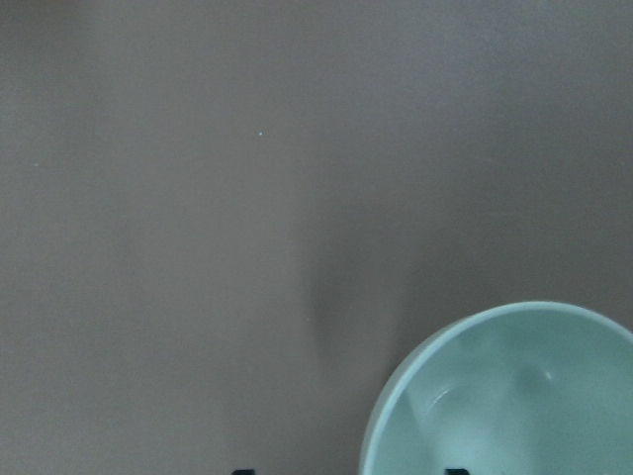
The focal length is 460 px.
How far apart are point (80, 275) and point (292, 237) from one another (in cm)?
9.4

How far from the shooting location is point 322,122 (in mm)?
224

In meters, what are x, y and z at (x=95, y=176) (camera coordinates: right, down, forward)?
(-0.099, -0.028, 0.205)

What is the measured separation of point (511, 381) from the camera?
21.7 centimetres

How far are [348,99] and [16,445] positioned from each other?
212 mm

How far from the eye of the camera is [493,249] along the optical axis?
9.10 inches

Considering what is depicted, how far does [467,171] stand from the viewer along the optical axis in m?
0.23

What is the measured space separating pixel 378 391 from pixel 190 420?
0.09 meters

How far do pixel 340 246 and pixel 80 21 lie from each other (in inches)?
6.28

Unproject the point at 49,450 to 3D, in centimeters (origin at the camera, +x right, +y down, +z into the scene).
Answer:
(-11.1, 8.8, 19.1)

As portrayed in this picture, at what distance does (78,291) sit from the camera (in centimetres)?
19.9

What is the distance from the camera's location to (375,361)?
216mm

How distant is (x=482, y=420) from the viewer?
21.8 centimetres

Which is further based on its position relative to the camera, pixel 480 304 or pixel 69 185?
pixel 480 304

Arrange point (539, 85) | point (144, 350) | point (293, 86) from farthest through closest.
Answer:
point (539, 85)
point (293, 86)
point (144, 350)

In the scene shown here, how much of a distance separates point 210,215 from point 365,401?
0.11m

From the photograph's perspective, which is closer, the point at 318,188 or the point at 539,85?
the point at 318,188

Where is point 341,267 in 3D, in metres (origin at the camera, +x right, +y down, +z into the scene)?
(0.012, 0.013, 0.218)

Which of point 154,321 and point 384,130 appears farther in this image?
point 384,130

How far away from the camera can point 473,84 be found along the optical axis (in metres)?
0.24

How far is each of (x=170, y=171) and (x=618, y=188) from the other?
0.23 meters

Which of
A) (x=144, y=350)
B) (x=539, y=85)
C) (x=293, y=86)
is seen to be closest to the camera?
(x=144, y=350)

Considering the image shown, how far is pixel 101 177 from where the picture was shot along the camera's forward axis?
20.6cm
